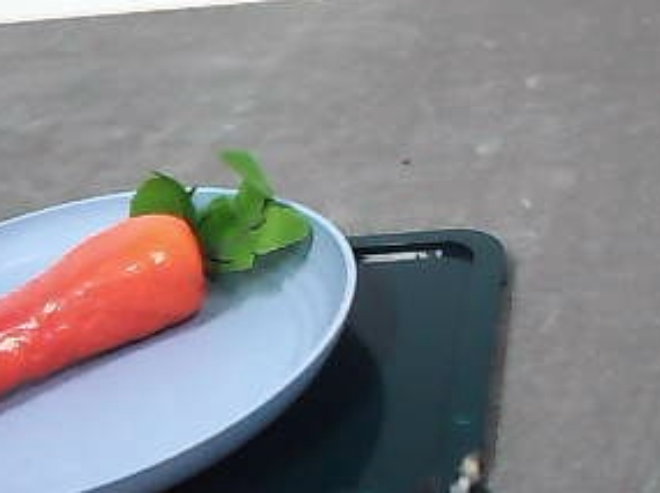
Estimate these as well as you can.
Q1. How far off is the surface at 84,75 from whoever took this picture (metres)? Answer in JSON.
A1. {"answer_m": 0.698}

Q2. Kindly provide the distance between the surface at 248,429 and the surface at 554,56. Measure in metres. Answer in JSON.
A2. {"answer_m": 0.356}

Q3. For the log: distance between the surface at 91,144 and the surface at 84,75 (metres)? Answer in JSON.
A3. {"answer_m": 0.119}

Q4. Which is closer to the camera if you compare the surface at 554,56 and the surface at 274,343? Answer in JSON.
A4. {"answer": "surface at 274,343"}

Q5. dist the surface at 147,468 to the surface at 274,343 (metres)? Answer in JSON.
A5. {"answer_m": 0.086}

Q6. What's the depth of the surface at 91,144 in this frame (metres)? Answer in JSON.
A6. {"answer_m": 0.594}

